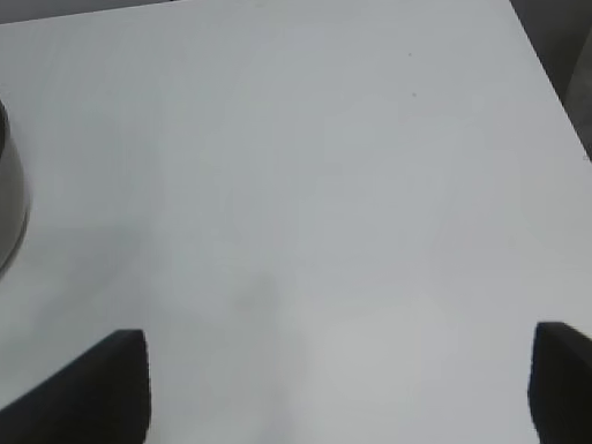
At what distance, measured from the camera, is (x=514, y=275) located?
394 millimetres

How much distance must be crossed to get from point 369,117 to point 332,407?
0.862 ft

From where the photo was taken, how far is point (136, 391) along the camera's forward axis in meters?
0.116

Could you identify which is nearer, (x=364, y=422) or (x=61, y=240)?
(x=364, y=422)

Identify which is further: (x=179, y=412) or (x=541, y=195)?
(x=541, y=195)

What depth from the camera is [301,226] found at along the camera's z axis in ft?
1.431

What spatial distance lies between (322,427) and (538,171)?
261 millimetres

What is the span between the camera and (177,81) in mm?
564

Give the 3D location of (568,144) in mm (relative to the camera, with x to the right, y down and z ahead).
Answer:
(220, -63, 471)

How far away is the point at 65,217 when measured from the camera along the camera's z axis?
0.459 meters

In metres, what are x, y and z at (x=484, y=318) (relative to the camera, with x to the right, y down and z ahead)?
(0.120, 0.062, 0.374)

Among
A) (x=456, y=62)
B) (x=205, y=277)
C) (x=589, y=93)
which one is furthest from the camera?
(x=589, y=93)

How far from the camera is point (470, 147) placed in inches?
18.78

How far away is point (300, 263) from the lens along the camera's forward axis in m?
0.414

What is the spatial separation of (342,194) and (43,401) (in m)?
0.372

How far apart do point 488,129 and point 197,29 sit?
318 millimetres

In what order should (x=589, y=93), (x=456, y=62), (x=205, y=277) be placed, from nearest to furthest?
(x=205, y=277), (x=456, y=62), (x=589, y=93)

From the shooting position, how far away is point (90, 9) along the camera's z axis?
0.706 metres

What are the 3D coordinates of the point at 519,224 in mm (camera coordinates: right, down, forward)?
(162, 2, 422)

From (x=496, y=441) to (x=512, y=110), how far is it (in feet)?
0.956

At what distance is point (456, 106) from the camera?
0.511m

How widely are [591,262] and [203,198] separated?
0.284 meters

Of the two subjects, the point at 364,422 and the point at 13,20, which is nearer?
the point at 364,422
